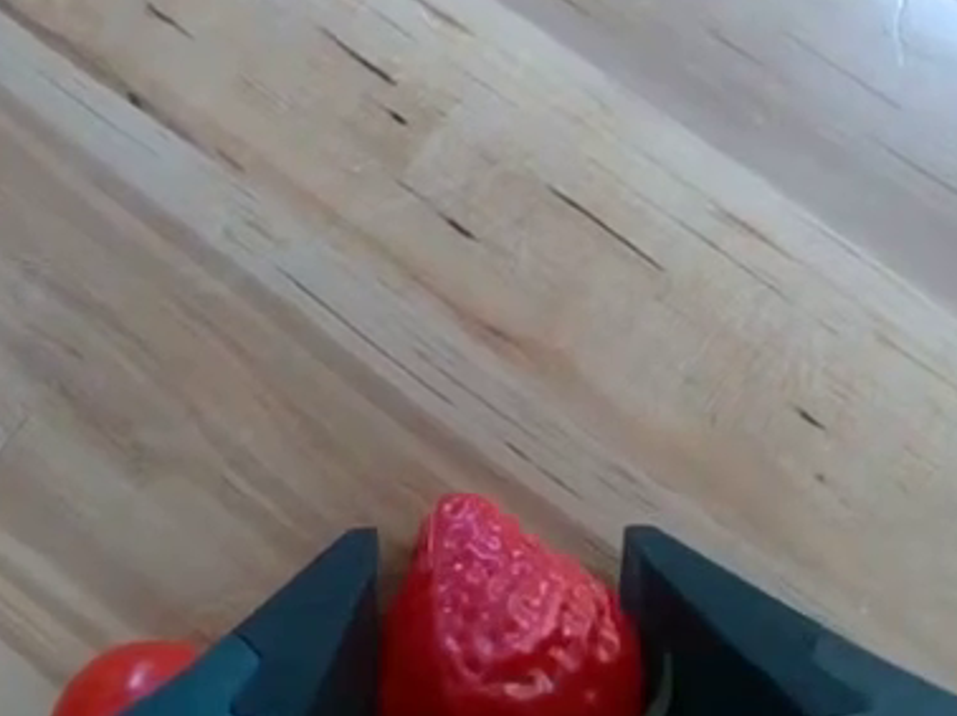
The strawberry at column 500, row 631, left or right of the fingertips, and how much?
left by 0.003 m

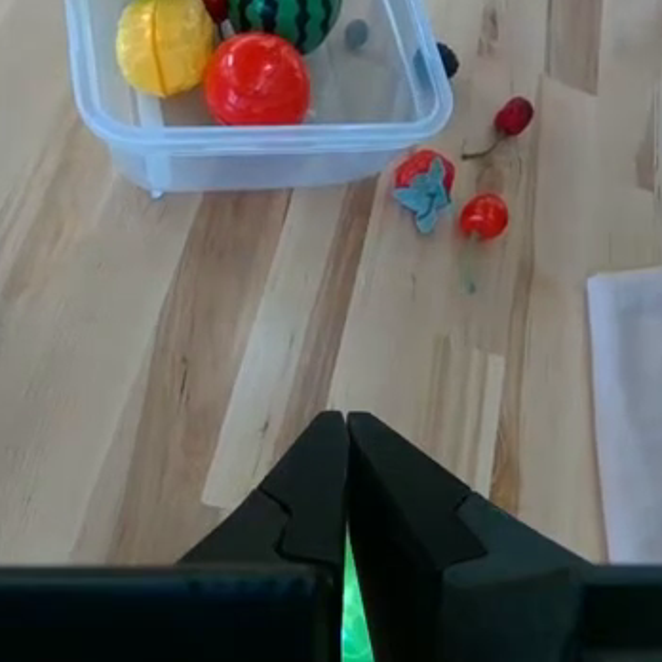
The red ball at column 259, row 77, left or right of the fingertips, and how much?
1: right by 0.031 m
2: left by 0.031 m
2

